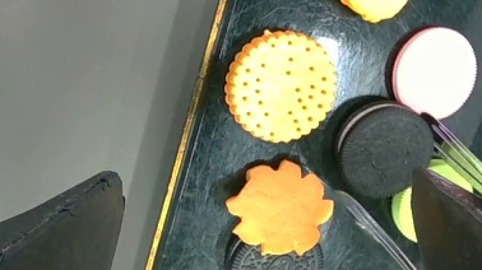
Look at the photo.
Q: Which piece, right or left, would the black cookie at column 384, row 142 land in if the picture were sliced top to bottom at a point between the black cookie at column 384, row 142 and the orange flower-edged cookie at column 282, row 206?
A: right
Q: Which way should I push the black cookie at column 384, row 142 to get it closer to the orange flower-edged cookie at column 282, row 206: right or left, from the camera's view?
A: left
